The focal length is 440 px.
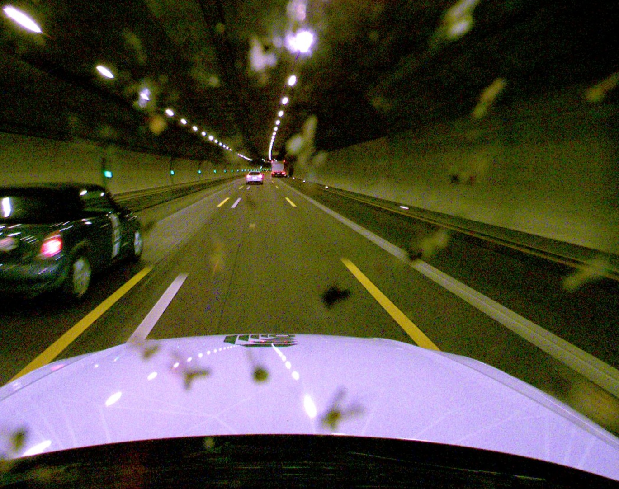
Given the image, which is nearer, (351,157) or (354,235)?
(354,235)

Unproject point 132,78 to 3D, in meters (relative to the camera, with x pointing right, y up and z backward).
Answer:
(-6.73, 6.14, -15.23)

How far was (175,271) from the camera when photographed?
6537mm

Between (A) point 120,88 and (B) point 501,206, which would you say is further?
(A) point 120,88

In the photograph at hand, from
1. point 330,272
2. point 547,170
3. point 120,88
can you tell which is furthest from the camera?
point 120,88

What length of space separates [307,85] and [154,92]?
687 cm

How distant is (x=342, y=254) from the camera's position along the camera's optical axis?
814 cm

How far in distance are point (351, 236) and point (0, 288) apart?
24.8 ft

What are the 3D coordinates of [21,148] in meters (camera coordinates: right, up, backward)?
(-11.58, 3.69, -15.92)

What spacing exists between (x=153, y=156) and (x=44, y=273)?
35.5 metres

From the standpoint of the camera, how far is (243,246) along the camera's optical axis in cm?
878

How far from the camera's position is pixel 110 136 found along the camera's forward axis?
2476 cm

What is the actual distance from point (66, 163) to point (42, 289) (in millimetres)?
19186

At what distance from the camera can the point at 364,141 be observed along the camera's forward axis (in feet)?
81.9

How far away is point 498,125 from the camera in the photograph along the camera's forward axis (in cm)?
1142

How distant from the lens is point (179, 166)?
162 ft

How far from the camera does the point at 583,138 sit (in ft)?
28.7

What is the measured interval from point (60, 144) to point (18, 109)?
4609 mm

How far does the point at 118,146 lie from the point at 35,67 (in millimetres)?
15367

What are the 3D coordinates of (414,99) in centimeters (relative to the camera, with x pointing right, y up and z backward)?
(365, 506, -1545)

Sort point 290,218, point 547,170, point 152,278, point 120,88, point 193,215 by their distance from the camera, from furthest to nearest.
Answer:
point 120,88 → point 193,215 → point 290,218 → point 547,170 → point 152,278

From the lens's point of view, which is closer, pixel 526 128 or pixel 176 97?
pixel 526 128

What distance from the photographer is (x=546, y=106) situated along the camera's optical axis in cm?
949
